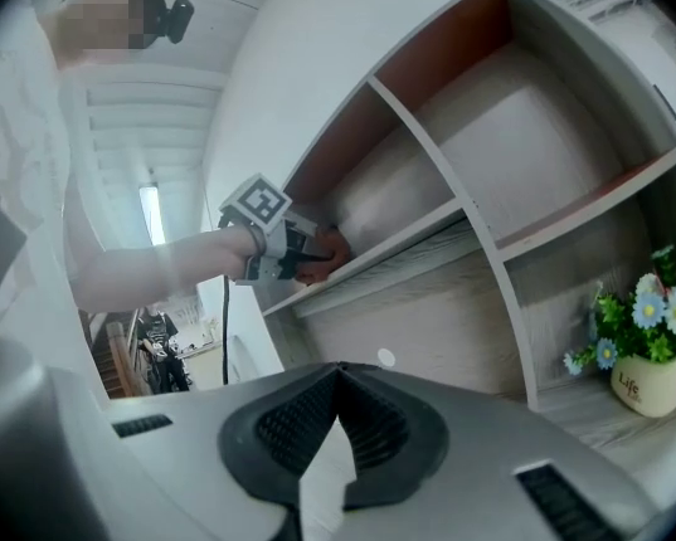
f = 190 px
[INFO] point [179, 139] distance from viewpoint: 1.310m
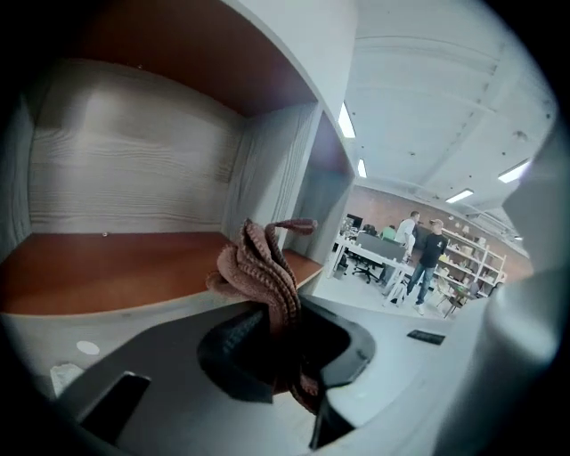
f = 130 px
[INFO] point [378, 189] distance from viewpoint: 3.946m
